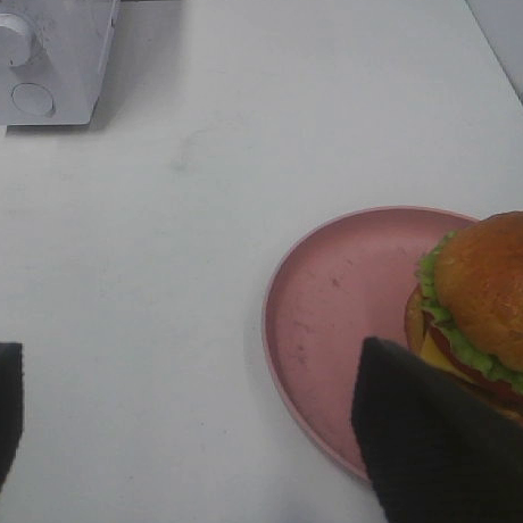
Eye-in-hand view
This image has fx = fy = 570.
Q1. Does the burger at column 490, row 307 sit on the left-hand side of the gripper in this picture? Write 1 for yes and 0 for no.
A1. 0

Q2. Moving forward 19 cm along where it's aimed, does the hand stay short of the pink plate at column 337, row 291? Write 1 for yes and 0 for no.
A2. 1

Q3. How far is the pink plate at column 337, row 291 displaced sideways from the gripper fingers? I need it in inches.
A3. right by 4

